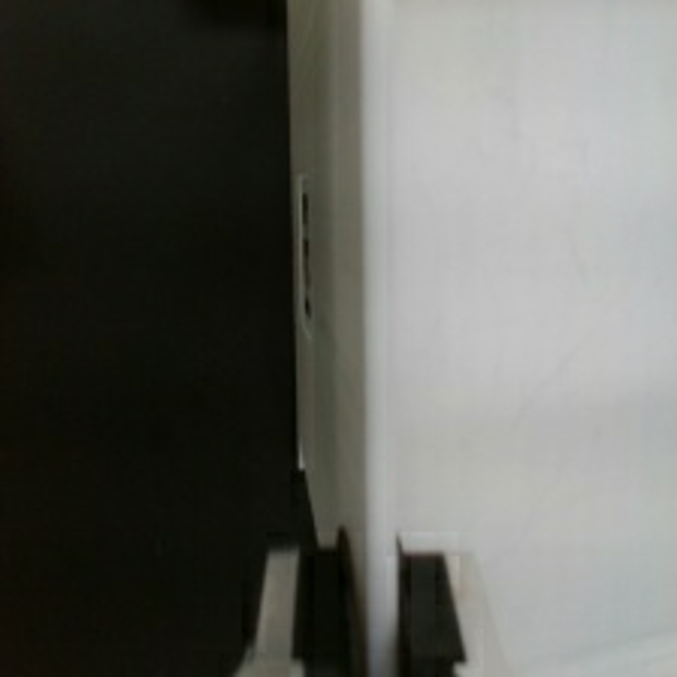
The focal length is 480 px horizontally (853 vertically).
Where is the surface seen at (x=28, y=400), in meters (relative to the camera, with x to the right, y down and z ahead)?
(-0.109, 0.013, 0.167)

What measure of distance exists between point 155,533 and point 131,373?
1.38 inches

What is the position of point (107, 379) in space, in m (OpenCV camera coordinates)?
(-0.084, 0.009, 0.171)

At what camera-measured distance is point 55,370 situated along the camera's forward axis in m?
0.168

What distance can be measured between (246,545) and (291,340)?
0.159 feet

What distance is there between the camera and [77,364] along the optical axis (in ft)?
0.553

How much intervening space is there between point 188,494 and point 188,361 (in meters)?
0.029

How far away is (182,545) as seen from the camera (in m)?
0.181

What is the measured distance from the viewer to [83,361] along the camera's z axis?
16.9 centimetres

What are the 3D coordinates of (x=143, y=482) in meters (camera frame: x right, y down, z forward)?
(-0.073, 0.031, 0.176)

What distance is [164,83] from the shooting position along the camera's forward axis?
0.167m

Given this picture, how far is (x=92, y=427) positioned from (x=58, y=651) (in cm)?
4.9

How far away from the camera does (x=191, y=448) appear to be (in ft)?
0.586

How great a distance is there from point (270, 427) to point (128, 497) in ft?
0.174

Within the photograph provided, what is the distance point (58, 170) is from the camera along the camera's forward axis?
163mm

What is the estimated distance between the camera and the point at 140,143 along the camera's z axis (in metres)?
0.167

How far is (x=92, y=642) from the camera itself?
17.8 centimetres
